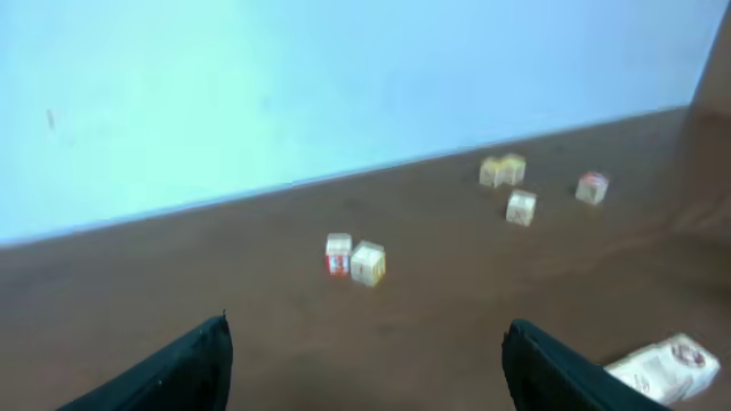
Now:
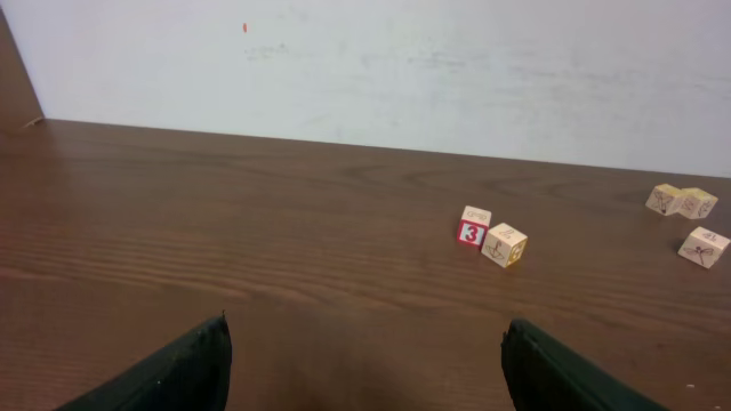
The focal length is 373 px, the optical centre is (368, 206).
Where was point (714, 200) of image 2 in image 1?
[523, 165]
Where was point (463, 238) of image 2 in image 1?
[332, 270]
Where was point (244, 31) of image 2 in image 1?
[50, 118]
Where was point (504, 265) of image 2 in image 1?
[372, 284]
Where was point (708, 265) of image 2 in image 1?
[527, 224]
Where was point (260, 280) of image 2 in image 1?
hidden
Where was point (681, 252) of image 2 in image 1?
[507, 219]
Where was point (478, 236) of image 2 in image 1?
[344, 265]
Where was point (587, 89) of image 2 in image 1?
[407, 97]
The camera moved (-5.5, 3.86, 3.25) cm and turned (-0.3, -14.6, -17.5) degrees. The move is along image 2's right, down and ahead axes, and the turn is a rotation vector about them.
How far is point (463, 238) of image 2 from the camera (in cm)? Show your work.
Same point in image 1: (332, 270)
Lens distortion: small
Corrected for the turn = (332, 270) rotated by (0.3, 14.6, 17.5) degrees = (409, 269)
Shift in x = 409 - 463 = -54 px
Pixels from centre = 409 - 368 = 41 px
Depth = (focal length * move right - pixels from centre * move ahead) / shift = (373 * (-5.5) - 41 * 3.25) / (-54) = (-2051.5 - 133.25) / (-54) = -2184.75 / (-54) = 40.5 cm
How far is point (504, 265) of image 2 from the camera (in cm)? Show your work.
Same point in image 1: (372, 284)
Lens distortion: small
Corrected for the turn = (372, 284) rotated by (0.3, 14.6, 17.5) degrees = (443, 296)
Shift in x = 443 - 504 = -61 px
Pixels from centre = 443 - 368 = 75 px
Depth = (focal length * move right - pixels from centre * move ahead) / shift = (373 * (-5.5) - 75 * 3.25) / (-61) = (-2051.5 - 243.75) / (-61) = -2295.25 / (-61) = 37.6 cm
